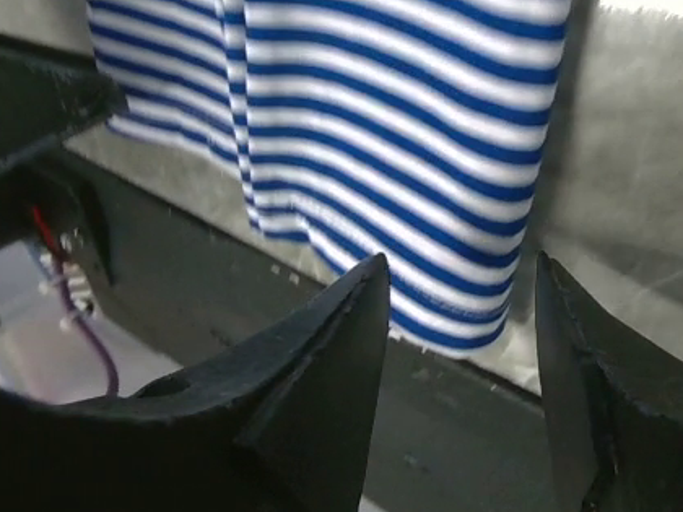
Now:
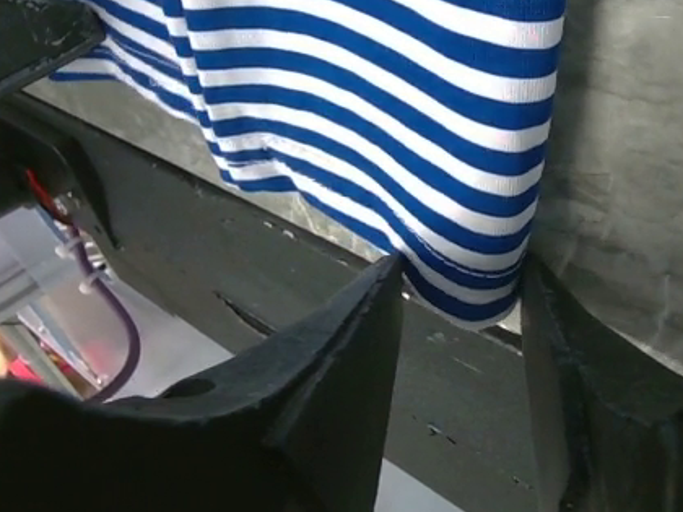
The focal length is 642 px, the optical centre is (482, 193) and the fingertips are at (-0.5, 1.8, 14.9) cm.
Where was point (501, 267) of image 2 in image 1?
[487, 308]
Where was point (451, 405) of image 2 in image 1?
[428, 437]
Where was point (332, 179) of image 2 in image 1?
[342, 234]
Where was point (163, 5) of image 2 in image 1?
[229, 84]
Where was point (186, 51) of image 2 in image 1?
[242, 121]
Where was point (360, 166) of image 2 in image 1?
[367, 225]
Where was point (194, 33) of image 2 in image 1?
[251, 108]
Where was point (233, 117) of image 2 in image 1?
[270, 179]
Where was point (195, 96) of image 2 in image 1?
[242, 159]
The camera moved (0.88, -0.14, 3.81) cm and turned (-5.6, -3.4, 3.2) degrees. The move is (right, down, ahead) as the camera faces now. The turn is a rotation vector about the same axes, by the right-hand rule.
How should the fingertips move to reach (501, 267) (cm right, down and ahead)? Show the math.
Match in image 1: (487, 308)
Lens distortion: small
With the camera's turn undone = (487, 308) rotated by (5.6, 3.4, -3.2) degrees = (529, 243)
Parallax in x = 529 − 501 = 28 px
Pixels from centre = 529 − 482 = 47 px
Depth = (focal length × move right − pixels from centre × move ahead) ÷ parallax = (642 × 0.88 − 47 × 3.81) ÷ 28 = (564.96 − 179.07) ÷ 28 = 385.89 ÷ 28 = 13.8 cm
Right of the camera = (x − centre x) × depth ÷ focal length = (501 − 482) × 13.8 ÷ 642 = 0.4 cm
Down from the camera = (y − centre y) × depth ÷ focal length = (267 − 193) × 13.8 ÷ 642 = 1.6 cm
Offset = (right, down, depth) − fingertips = (0.4, 1.6, 13.8) − (-0.5, 1.8, 14.9) = (0.9, -0.2, -1.1) cm
Between the fingers? maybe
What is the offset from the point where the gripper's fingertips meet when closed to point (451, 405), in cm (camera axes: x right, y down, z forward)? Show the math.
Match in image 1: (428, 437)
Lens distortion: small
With the camera's turn undone = (428, 437) rotated by (5.6, 3.4, -3.2) degrees = (479, 369)
Parallax in y = 369 − 405 = -36 px
Pixels from centre = 369 − 193 = 176 px
Depth = (focal length × move down − pixels from centre × move ahead) ÷ parallax = (642 × (-0.14) − 176 × 3.81) ÷ (-36) = (-89.88 − 670.56) ÷ (-36) = -760.44 ÷ (-36) = 21.1 cm
Right of the camera = (x − centre x) × depth ÷ focal length = (451 − 482) × 21.1 ÷ 642 = -1.0 cm
Down from the camera = (y − centre y) × depth ÷ focal length = (405 − 193) × 21.1 ÷ 642 = 7.0 cm
Offset = (right, down, depth) − fingertips = (-1.0, 7.0, 21.1) − (-0.5, 1.8, 14.9) = (-0.5, 5.2, 6.2) cm
Between the fingers? no
